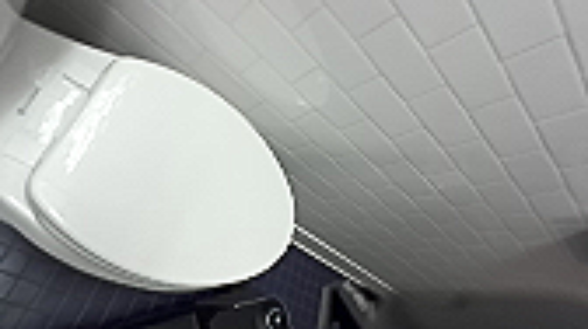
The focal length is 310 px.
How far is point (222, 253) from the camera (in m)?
0.553
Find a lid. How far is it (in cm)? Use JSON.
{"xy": [180, 141], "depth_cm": 56.8}
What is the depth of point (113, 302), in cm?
83.7
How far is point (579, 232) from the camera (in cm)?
73.3
